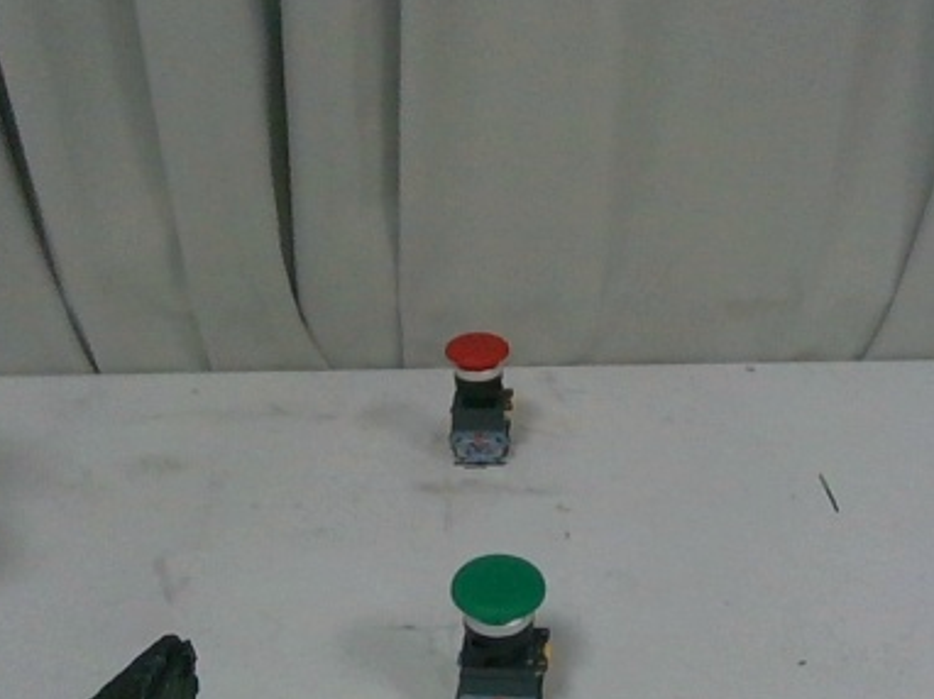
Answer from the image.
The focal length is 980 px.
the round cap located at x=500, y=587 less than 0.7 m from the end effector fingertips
yes
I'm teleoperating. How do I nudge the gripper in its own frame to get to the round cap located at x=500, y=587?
right by 0.001 m, down by 0.187 m, forward by 0.233 m
